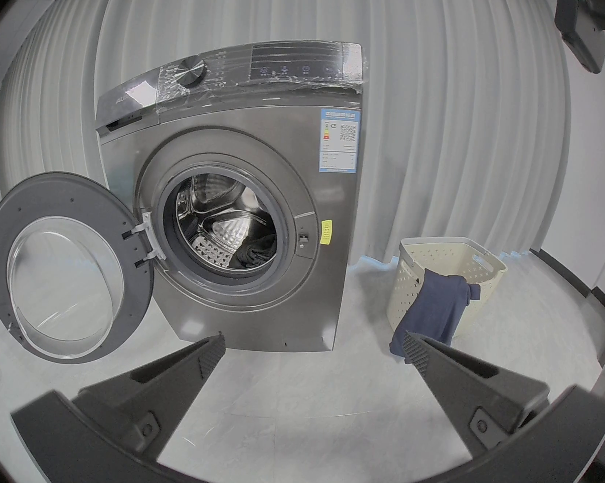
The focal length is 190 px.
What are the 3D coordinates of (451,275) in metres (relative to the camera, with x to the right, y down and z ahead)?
(0.402, 0.094, 0.424)

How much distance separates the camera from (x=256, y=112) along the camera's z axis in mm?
279

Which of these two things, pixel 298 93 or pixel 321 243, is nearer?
pixel 298 93

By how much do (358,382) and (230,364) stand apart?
1.441 feet

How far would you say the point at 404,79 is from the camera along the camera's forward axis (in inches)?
24.70

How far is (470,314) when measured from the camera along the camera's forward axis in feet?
1.738

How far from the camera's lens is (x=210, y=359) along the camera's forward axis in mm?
84

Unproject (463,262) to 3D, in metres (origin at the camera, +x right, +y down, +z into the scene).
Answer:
(0.698, 0.094, 0.663)

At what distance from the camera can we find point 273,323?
1.741 feet

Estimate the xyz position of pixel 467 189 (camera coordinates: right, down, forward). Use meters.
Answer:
(0.968, -0.310, 0.859)

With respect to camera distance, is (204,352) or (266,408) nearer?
(204,352)

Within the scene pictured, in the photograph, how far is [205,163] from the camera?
32.8 cm

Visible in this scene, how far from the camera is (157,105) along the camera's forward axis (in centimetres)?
25.6

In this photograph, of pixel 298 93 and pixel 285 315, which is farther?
pixel 285 315

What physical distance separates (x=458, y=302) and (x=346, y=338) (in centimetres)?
42.7

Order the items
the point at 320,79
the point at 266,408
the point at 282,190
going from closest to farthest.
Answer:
the point at 320,79 → the point at 282,190 → the point at 266,408

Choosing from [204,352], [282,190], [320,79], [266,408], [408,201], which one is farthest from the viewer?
[408,201]

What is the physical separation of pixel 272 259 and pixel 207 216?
0.389 meters

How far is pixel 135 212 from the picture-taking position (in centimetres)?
37.6

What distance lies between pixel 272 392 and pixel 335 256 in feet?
1.573

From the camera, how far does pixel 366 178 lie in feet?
2.820

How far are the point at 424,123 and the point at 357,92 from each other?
2.542ft

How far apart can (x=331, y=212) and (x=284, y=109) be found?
0.677 ft
